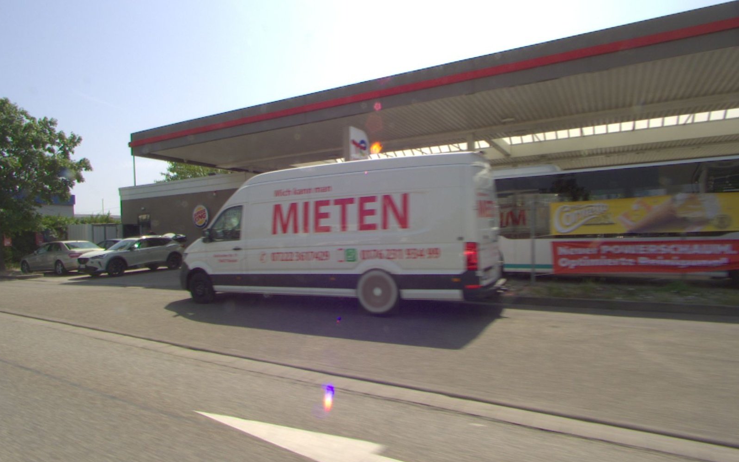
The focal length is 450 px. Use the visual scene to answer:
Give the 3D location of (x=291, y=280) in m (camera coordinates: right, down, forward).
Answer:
(-1.54, 0.94, 8.87)

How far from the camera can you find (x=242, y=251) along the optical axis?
369 inches

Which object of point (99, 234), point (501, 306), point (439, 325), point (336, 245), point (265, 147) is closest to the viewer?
point (439, 325)

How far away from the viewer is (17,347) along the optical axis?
6793 millimetres

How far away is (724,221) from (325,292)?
780 centimetres

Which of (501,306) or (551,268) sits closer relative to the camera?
(501,306)

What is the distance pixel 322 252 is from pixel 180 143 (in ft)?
38.1

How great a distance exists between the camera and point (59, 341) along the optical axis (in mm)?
7313

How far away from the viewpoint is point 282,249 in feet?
29.4

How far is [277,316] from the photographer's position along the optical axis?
8676 millimetres

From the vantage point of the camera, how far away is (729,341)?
6260 mm

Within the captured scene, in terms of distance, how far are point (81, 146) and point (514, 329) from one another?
929 inches

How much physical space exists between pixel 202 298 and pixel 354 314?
3.76m

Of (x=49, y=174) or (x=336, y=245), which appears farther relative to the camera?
(x=49, y=174)

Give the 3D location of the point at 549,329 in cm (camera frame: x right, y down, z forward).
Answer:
(274, 145, 703)

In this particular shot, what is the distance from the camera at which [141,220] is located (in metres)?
27.1

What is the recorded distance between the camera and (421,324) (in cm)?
767

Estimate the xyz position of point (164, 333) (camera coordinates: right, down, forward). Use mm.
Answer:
(-3497, 1685, 7535)

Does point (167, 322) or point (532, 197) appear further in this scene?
point (532, 197)

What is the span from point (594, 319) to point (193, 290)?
8143 millimetres

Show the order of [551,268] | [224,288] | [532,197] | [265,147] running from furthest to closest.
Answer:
[265,147]
[532,197]
[551,268]
[224,288]

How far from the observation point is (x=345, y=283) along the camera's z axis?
8296mm

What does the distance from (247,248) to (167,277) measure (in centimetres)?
925
